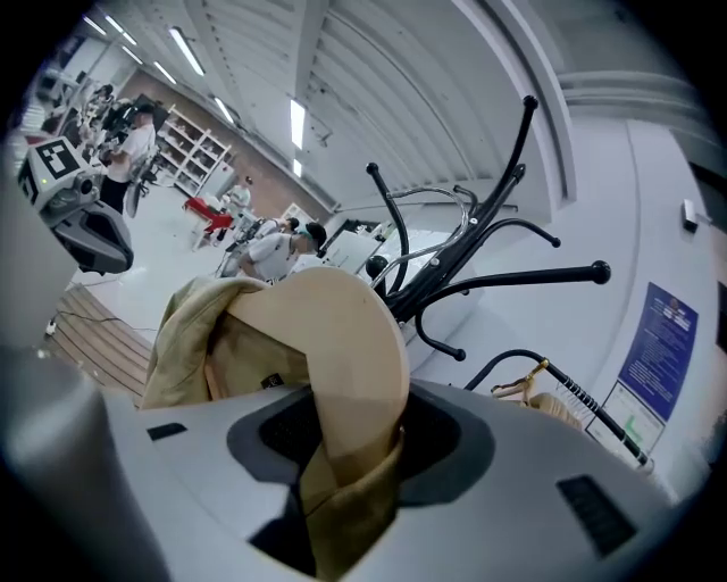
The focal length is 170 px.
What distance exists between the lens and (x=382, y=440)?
0.07 m

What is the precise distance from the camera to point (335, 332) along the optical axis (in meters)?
0.09

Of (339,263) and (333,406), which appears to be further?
(339,263)

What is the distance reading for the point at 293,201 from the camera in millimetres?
4646

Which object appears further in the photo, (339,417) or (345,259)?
(345,259)

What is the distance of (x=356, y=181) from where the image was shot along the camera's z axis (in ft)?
9.53

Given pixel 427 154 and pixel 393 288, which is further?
pixel 427 154

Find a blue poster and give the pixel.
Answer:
[662,352]

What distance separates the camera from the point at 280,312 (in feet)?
0.34

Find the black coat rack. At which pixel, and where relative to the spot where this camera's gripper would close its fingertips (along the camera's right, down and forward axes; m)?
[512, 280], offset (0.164, -0.066, 0.040)

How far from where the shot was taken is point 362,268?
919 millimetres

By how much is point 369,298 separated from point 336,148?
3.18 m

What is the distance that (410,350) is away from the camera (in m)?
0.66

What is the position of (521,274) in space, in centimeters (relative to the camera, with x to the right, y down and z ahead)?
(16.4, -1.9, 14.0)

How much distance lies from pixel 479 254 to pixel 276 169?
18.673 ft

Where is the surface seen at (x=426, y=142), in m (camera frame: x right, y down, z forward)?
(0.564, -1.331, 1.190)

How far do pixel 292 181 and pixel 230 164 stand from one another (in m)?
2.06

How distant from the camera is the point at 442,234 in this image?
0.58m

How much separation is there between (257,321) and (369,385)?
8.8 centimetres

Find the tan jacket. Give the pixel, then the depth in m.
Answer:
[252,356], 0.124 m
